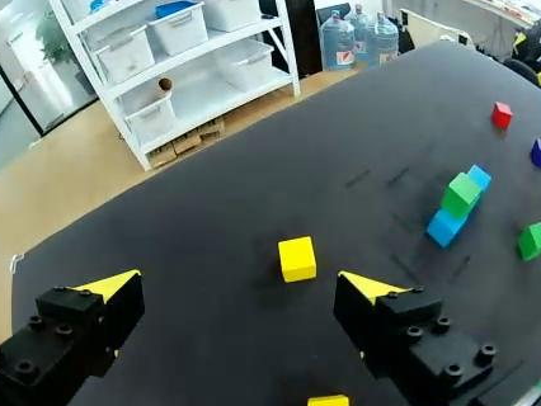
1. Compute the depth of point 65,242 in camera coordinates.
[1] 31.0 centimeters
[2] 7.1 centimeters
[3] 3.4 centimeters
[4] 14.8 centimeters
[1] 31.0 centimeters
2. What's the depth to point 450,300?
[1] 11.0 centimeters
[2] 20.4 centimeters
[2] 20.4 centimeters
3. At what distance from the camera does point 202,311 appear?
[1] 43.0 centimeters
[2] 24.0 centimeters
[2] 24.0 centimeters
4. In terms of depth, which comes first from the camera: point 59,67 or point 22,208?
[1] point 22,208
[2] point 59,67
[1] point 22,208
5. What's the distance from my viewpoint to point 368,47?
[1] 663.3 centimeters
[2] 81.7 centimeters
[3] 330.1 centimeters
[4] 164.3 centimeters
[4] 164.3 centimeters
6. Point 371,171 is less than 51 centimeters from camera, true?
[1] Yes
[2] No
[1] Yes
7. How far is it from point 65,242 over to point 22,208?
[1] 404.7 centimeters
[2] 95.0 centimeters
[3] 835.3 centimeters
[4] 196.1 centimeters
[4] 196.1 centimeters
